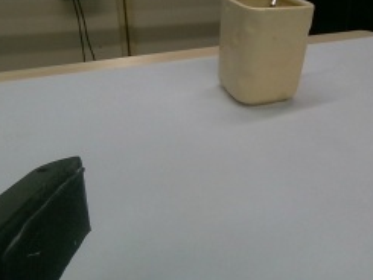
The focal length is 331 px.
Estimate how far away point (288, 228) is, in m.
0.234
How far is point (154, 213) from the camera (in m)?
0.241
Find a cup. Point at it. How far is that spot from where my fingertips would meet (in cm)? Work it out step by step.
Where the fingertips would meet: at (234, 169), depth ≈ 11.4 cm
Cup: at (264, 45), depth ≈ 33.6 cm
Ahead = object depth - fingertip depth = 33.6 - 11.4 = 22.2 cm
Right of the fingertips ≈ 5.0 cm
Down from the fingertips ≈ -11.2 cm
Total distance = sqrt(ahead^2 + right^2 + down^2) = sqrt(22.2^2 + 5.0^2 + (-11.2)^2) = 25.4 cm
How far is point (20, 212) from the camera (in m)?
0.065
